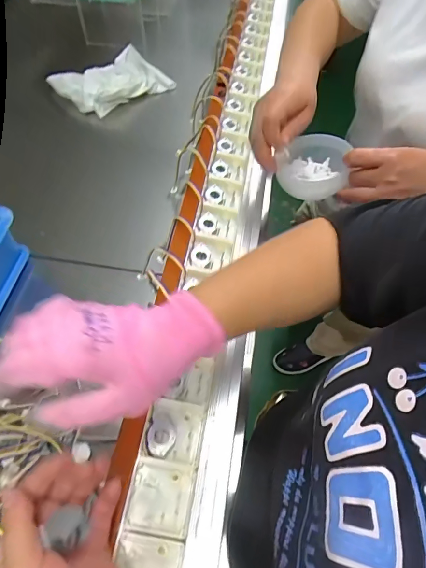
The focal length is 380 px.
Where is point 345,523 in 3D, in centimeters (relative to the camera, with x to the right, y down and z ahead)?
(7.1, 12.8, 20.3)

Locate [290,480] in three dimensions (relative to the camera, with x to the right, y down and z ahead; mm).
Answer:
(57, 145, 280)

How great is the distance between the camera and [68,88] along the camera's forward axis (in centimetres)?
81.1

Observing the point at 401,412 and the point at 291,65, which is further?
the point at 291,65

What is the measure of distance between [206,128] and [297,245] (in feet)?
0.929

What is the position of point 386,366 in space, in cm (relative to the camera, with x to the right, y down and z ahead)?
(10.2, 4.9, 22.3)

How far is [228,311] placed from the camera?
287mm

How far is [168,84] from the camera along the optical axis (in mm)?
869

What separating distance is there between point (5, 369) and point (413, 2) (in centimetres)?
59.7

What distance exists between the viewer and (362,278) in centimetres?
30.2

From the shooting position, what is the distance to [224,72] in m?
0.636

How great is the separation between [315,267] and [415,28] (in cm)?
37.6

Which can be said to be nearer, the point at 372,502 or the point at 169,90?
the point at 372,502

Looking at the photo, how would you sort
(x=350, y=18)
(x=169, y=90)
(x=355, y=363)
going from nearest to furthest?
(x=355, y=363), (x=350, y=18), (x=169, y=90)

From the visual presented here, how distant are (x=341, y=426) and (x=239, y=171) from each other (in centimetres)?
38.7

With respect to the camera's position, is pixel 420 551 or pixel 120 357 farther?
pixel 120 357

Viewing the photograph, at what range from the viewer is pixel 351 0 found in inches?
21.42

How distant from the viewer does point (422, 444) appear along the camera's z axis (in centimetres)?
19.1

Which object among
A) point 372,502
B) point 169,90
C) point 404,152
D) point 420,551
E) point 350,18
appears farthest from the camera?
point 169,90

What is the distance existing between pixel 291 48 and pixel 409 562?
0.550m

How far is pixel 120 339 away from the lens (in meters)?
0.240

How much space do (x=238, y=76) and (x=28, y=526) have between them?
2.181 feet

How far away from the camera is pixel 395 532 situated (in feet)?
0.603
